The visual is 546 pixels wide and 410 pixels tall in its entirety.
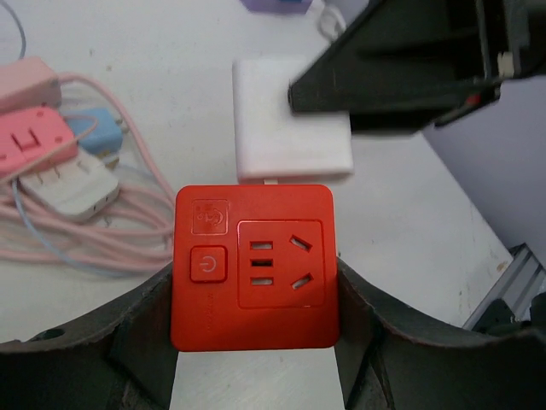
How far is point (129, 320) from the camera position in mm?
82

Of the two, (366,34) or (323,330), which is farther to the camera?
(366,34)

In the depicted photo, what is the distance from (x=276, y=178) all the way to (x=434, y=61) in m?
0.09

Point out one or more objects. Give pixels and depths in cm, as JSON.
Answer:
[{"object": "white plug", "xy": [290, 120], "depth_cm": 14.8}, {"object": "red socket", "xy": [254, 267], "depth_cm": 11.5}]

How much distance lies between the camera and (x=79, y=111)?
314mm

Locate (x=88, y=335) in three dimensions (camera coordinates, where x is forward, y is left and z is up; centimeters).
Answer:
(7.1, 4.1, -2.8)

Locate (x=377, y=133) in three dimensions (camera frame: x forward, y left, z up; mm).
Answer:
(194, -58, 43)

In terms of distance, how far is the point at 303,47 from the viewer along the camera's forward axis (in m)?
0.61

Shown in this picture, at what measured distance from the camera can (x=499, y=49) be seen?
0.446ft

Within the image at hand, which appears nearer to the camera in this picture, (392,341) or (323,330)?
(392,341)

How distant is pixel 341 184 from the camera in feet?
1.57

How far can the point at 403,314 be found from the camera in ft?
0.27

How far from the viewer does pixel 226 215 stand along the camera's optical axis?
0.12 meters

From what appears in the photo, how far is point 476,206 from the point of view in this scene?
27.22 inches

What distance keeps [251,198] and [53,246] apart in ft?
0.76

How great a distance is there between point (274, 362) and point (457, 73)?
27.9 cm

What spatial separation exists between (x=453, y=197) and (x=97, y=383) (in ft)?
2.15

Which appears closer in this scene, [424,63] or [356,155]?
[424,63]
